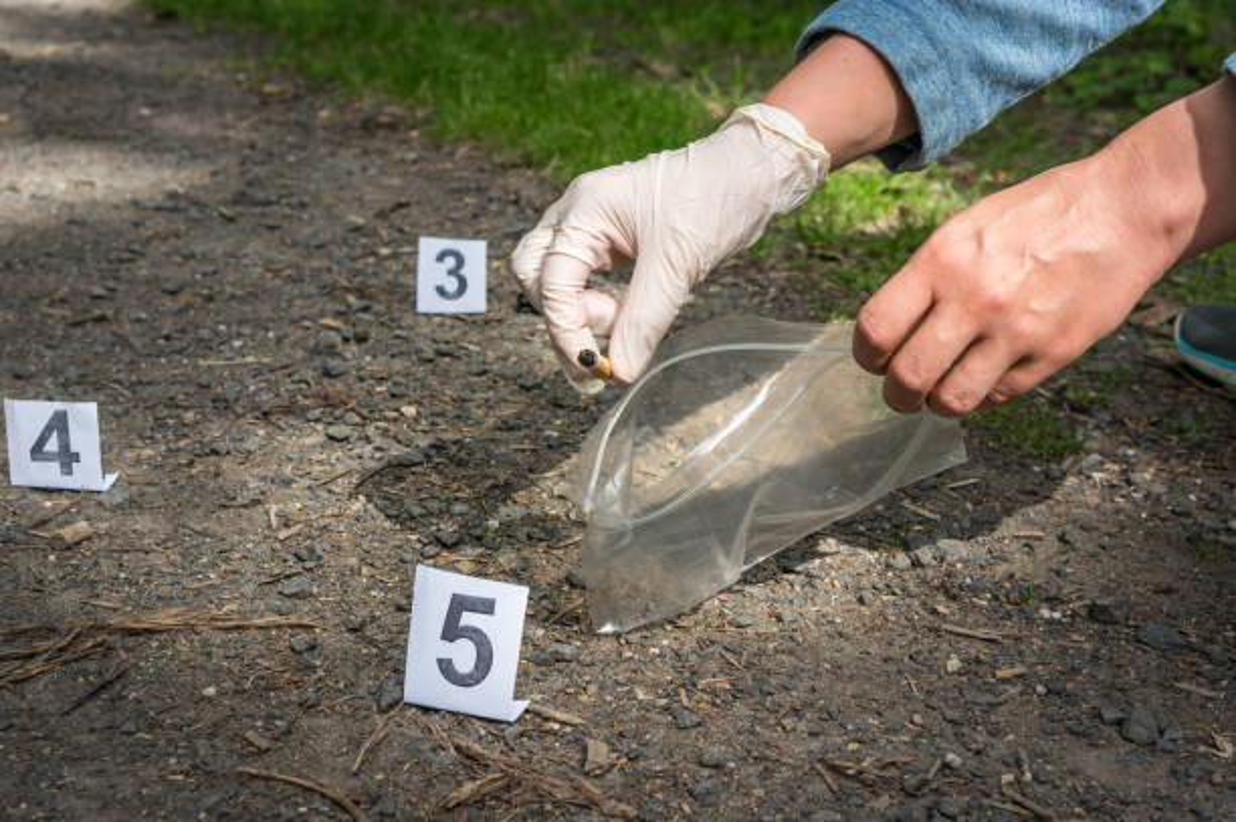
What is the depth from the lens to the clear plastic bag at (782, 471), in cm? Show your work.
Opposite edges: (591, 621), (957, 424)
Real span parallel to the image plane ≈ 22.6 cm
Span in the image = √((957 - 591)² + (621 - 424)²) = 416 px
Focal length ≈ 1790 px
Distance = focal length · real span / span in the image = 1790 · 22.6 / 416 = 97.2 cm
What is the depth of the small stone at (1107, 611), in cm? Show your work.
Opposite edges: (1086, 613), (1124, 613)
Real span parallel to the image plane ≈ 1.9 cm
Span in the image = 1124 - 1086 = 38 px
Distance = focal length · real span / span in the image = 1790 · 1.9 / 38 = 89.5 cm
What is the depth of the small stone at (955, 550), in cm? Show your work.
Opposite edges: (935, 548), (970, 552)
Real span parallel to the image plane ≈ 1.9 cm
Span in the image = √((970 - 935)² + (552 - 548)²) = 35 px
Distance = focal length · real span / span in the image = 1790 · 1.9 / 35 = 97.2 cm
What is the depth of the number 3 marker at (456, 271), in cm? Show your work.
Opposite edges: (451, 238), (451, 314)
Real span parallel to the image plane ≈ 5.0 cm
Span in the image = 314 - 238 = 76 px
Distance = focal length · real span / span in the image = 1790 · 5.0 / 76 = 117.8 cm
